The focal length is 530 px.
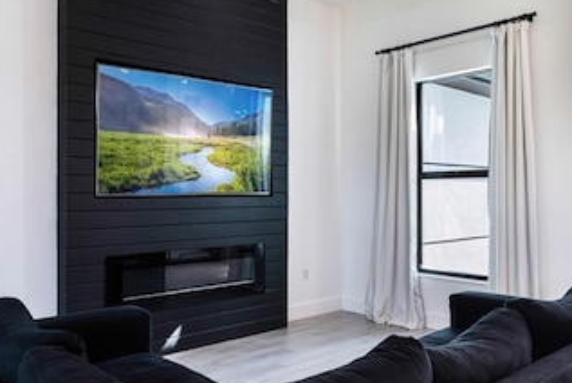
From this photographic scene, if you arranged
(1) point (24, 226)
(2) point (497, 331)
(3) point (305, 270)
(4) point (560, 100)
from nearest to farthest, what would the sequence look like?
(2) point (497, 331)
(1) point (24, 226)
(4) point (560, 100)
(3) point (305, 270)

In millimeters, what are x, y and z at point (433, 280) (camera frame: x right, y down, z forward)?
(1375, 835, 5033)

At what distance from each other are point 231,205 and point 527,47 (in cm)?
273

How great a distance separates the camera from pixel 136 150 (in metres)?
3.97

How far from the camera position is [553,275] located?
4220mm

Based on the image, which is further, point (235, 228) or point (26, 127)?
point (235, 228)

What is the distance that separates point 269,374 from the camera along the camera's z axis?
12.0 ft

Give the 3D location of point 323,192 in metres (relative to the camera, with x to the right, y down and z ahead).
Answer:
(0.39, 0.01, 5.61)

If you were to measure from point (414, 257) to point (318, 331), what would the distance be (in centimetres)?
115

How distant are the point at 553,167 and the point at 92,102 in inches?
139

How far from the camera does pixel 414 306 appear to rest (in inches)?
197

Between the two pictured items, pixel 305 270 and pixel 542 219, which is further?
pixel 305 270

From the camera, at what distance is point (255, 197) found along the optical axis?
4778 millimetres

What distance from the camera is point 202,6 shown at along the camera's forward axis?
4378mm

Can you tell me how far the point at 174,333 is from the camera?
417 cm

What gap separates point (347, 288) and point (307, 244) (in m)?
0.70

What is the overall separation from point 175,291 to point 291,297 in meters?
1.44

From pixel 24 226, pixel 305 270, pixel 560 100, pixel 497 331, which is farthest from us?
pixel 305 270

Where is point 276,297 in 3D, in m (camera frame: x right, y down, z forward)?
(-0.09, 0.98, 4.95)

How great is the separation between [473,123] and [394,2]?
144 cm

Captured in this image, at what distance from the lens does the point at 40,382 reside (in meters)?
1.32

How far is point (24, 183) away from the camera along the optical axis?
3.55 metres
